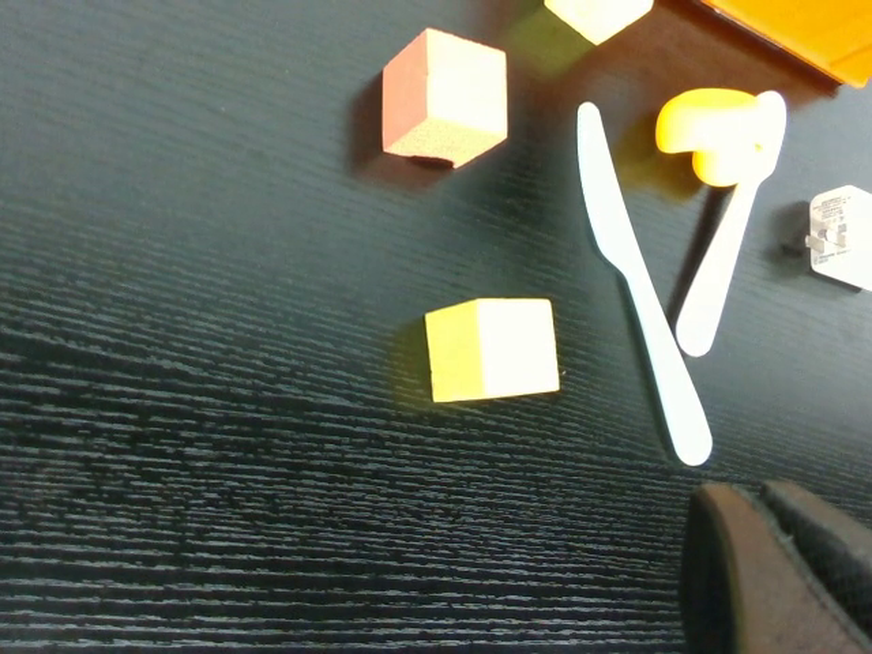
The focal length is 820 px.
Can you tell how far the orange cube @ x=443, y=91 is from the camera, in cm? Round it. 32 cm
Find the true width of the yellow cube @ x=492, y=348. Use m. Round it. 0.05 m
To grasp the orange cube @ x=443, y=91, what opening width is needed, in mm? 51 mm
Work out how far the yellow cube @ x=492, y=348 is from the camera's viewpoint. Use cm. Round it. 31 cm
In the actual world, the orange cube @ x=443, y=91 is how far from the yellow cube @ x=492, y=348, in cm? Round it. 10 cm
